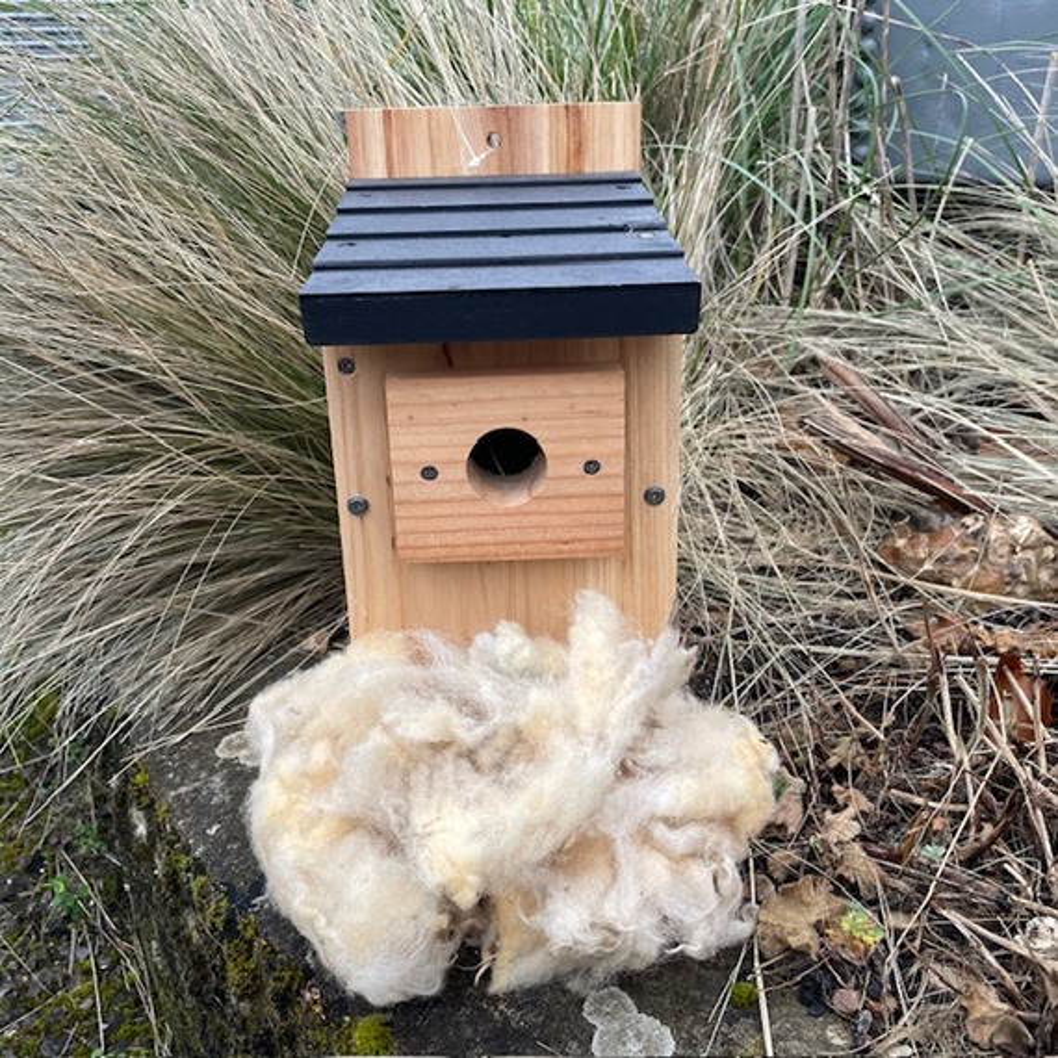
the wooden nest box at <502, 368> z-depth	77cm
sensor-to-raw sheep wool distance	71cm
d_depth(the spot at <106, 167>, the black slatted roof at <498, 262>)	31cm
